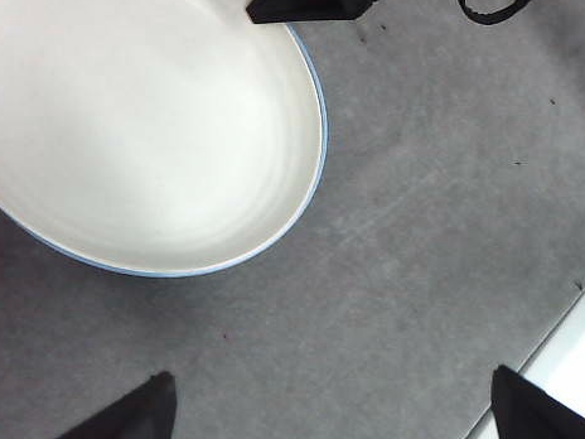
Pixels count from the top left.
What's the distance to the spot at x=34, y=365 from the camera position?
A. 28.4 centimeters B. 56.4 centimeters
A
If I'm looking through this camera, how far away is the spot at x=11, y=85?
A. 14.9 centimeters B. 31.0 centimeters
B
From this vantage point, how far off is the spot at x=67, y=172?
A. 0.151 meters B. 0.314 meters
B
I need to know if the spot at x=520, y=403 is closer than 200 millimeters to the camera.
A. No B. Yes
B
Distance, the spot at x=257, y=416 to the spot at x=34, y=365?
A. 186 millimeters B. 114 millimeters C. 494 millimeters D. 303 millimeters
B
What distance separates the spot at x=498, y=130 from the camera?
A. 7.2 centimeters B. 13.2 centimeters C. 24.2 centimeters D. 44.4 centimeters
D
